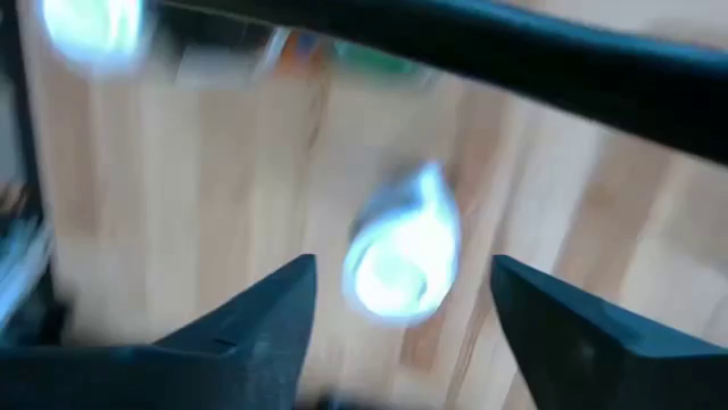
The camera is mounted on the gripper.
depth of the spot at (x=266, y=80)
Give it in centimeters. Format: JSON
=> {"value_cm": 24.7}
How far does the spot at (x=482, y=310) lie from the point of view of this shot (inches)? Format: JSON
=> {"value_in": 10.6}
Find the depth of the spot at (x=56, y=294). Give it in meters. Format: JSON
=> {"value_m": 0.343}
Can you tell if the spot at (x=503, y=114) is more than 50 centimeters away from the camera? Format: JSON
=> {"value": false}
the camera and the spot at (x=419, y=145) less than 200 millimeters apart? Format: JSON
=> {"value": false}
